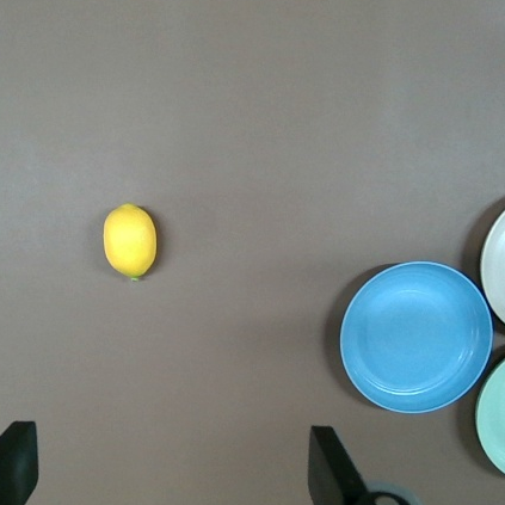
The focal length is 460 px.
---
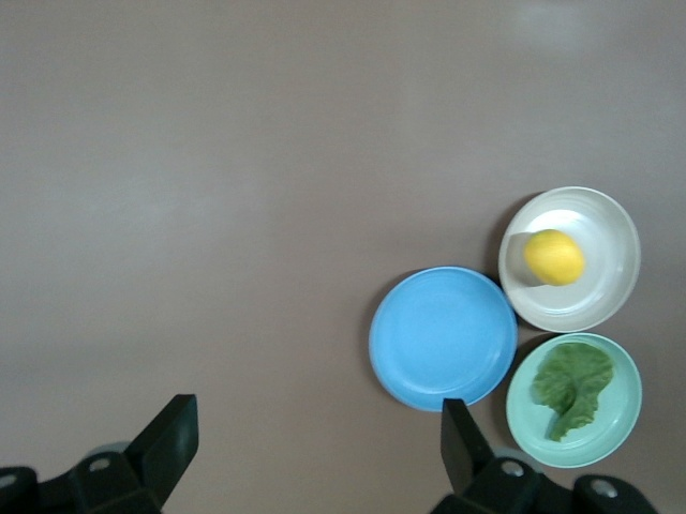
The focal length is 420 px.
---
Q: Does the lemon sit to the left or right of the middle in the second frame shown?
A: Right
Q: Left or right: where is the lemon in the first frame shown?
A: Left
